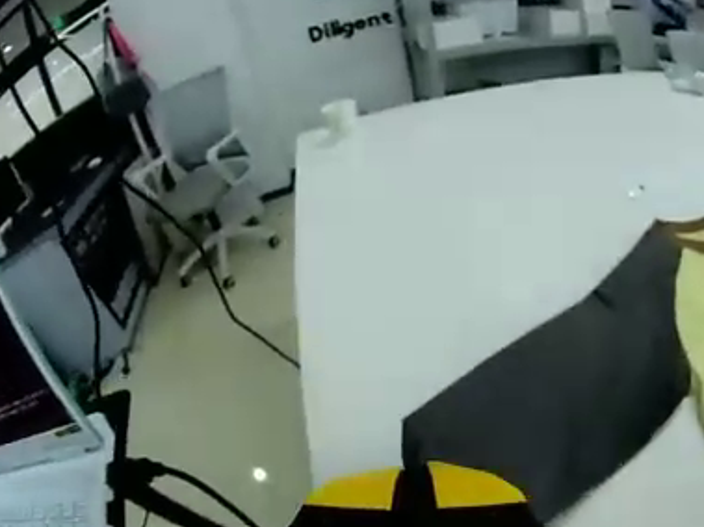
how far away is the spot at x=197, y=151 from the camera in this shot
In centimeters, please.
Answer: Its depth is about 198.9 cm.
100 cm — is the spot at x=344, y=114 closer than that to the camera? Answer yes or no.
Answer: Yes
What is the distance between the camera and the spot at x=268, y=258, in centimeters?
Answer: About 199.8 cm.
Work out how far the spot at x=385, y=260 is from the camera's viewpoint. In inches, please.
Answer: The spot at x=385, y=260 sits about 18.1 in away.
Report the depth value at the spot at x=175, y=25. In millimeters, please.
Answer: 1809 mm, roughly.
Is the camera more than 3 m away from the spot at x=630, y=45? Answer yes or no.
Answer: No
